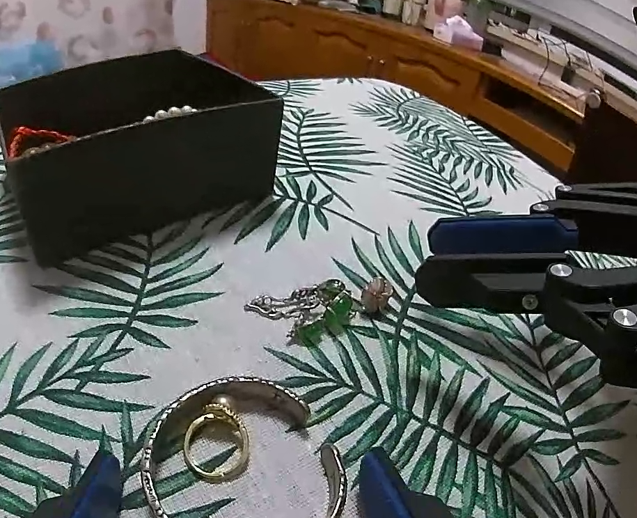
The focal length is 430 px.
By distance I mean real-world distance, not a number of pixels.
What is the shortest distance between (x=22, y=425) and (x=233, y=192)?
146mm

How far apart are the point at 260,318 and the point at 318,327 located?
2.3cm

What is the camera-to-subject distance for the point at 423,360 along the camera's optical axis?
0.16 m

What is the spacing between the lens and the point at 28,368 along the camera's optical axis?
0.406 ft

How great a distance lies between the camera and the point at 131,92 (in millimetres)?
254

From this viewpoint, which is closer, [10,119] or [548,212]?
[548,212]

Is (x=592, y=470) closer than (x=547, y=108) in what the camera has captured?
Yes

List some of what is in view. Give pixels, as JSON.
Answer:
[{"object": "pearl strand", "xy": [173, 113]}, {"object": "open silver cuff bracelet", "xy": [243, 486]}, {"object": "red cord", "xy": [26, 134]}, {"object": "small gold ring", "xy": [218, 448]}]

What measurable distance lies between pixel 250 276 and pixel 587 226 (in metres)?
0.14

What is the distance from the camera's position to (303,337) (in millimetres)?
160

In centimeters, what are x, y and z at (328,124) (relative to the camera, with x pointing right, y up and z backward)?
(1.0, 10.5, -32.6)

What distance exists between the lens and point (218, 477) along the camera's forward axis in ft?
0.36

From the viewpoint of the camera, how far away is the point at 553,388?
167 millimetres

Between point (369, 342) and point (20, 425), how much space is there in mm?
132

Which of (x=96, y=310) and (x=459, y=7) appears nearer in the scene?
(x=96, y=310)

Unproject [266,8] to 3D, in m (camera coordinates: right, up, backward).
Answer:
(-0.172, 1.152, -1.700)

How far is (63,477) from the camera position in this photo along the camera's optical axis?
0.10 m

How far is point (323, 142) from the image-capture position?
30.0 cm
